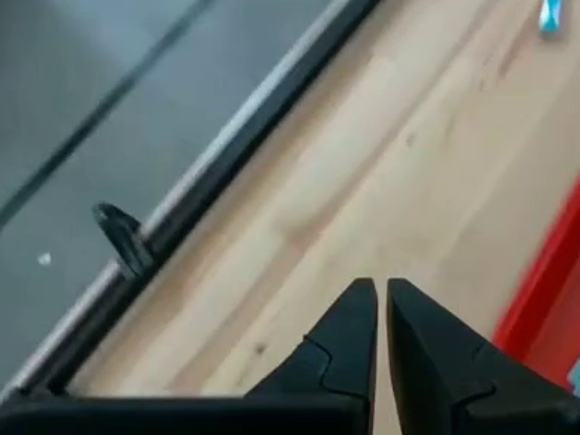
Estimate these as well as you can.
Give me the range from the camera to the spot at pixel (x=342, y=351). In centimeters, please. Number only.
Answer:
7
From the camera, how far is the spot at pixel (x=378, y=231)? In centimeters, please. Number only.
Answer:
36
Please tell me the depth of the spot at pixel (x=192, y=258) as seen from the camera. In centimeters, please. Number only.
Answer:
41
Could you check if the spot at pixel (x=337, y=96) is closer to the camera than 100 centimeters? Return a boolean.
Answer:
true
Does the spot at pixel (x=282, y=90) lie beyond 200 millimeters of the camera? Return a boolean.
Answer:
true
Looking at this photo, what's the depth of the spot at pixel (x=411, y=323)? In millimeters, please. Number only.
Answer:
79
